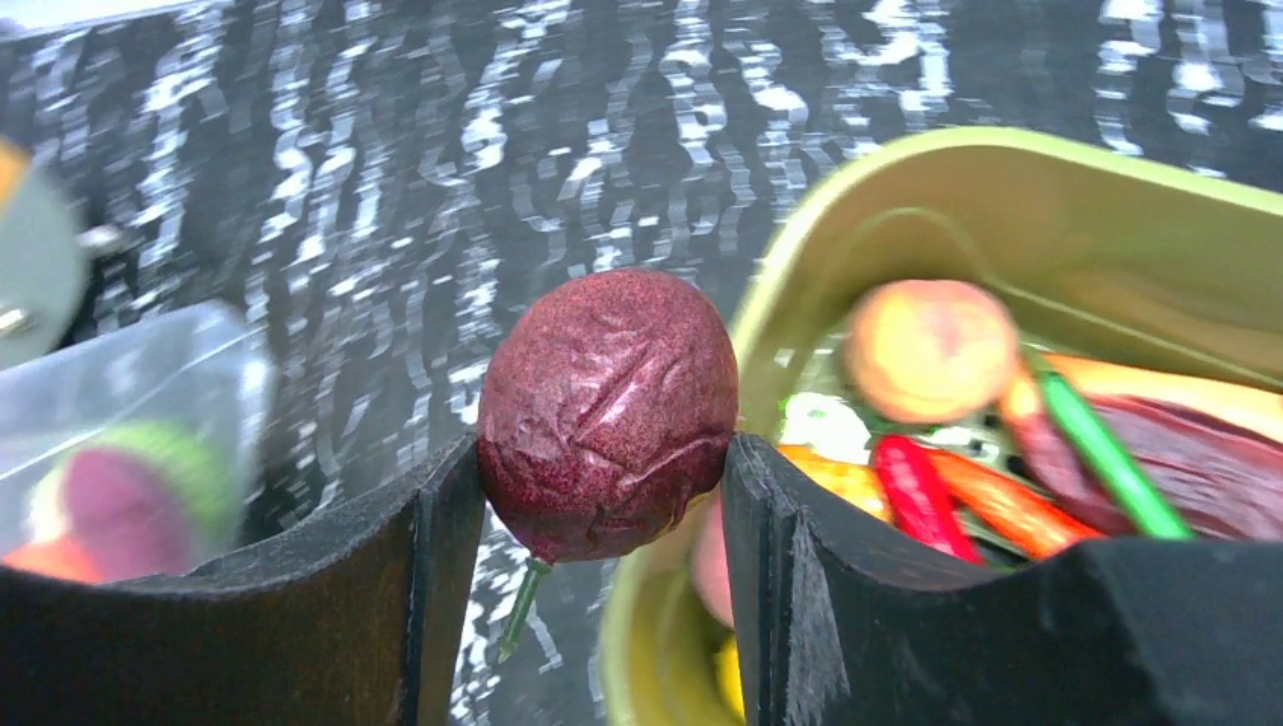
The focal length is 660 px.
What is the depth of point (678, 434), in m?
0.124
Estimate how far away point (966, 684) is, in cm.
5.1
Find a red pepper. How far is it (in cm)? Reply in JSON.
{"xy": [916, 487], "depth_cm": 32.5}
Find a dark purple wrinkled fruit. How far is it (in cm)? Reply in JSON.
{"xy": [611, 377], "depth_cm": 12.2}
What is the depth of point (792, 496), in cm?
10.2
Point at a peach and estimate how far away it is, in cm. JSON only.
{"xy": [932, 347], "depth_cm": 30.1}
